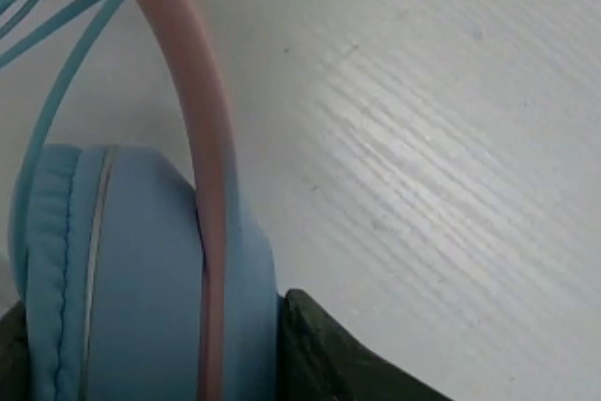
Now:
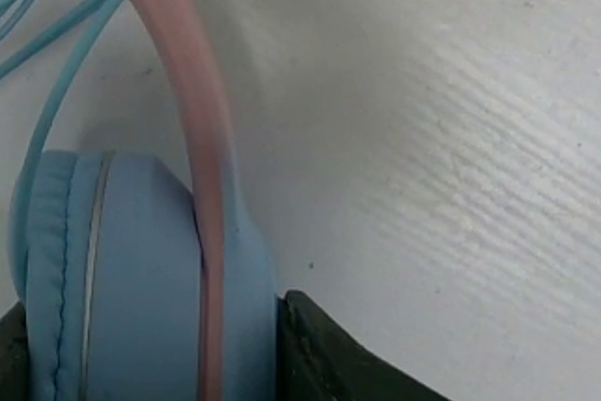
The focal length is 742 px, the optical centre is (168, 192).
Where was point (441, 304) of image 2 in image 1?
out of view
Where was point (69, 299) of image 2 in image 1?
moved
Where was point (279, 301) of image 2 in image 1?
on the gripper
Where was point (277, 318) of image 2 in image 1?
on the gripper
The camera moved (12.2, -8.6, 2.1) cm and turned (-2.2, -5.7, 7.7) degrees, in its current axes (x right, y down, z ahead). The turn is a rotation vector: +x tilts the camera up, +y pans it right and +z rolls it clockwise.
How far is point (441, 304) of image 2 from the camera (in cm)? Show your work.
Same point in image 1: out of view, so can't triangulate
Estimated depth: about 18.2 cm
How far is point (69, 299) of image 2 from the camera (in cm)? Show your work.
Same point in image 1: it moved, so can't triangulate
Estimated depth: about 11.8 cm
